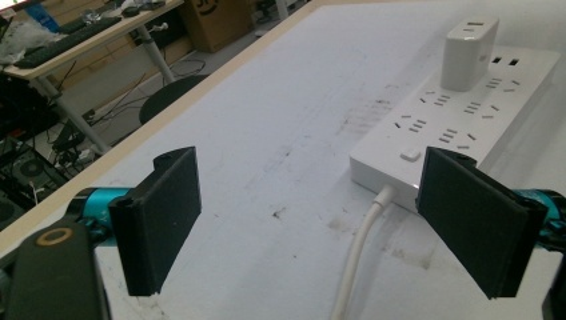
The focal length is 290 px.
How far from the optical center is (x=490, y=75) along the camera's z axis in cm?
27.0

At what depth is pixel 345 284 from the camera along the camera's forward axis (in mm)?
186

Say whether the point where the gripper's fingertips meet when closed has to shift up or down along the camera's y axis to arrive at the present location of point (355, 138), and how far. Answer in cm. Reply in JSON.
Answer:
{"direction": "up", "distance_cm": 3.0}

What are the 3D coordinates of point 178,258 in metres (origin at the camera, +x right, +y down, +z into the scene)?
(-0.089, 0.083, 0.245)

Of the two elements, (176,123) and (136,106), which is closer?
(176,123)

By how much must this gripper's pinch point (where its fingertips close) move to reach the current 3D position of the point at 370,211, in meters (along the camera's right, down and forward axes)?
(0.054, 0.030, 0.099)

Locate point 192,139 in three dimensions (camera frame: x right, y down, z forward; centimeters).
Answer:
(-11.5, -2.7, 37.0)

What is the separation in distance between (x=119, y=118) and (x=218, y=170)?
208.8 centimetres

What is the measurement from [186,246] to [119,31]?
4.256 feet

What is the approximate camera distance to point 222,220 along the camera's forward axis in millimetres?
262

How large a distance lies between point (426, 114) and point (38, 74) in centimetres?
129.1

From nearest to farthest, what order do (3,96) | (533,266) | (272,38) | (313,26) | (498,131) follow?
(533,266) → (498,131) → (313,26) → (272,38) → (3,96)

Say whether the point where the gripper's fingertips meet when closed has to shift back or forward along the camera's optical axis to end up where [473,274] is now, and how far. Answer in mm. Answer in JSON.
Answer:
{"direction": "back", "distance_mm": 37}

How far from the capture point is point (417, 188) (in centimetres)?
20.1

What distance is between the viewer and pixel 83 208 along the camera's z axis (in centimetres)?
7.7

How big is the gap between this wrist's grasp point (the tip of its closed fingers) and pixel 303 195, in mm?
149

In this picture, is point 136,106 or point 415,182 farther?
point 136,106

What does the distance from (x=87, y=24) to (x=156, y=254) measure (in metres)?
1.700

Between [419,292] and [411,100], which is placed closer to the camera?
[419,292]

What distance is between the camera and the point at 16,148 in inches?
49.79

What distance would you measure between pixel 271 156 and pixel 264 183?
0.122ft

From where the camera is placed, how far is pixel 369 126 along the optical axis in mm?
305

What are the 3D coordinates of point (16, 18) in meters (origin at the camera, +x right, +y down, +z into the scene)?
(-1.166, -0.623, 1.263)

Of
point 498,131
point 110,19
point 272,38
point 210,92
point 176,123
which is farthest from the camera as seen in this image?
point 110,19

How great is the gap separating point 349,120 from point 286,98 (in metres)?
0.104

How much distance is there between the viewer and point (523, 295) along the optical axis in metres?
0.167

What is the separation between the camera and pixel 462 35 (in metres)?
0.238
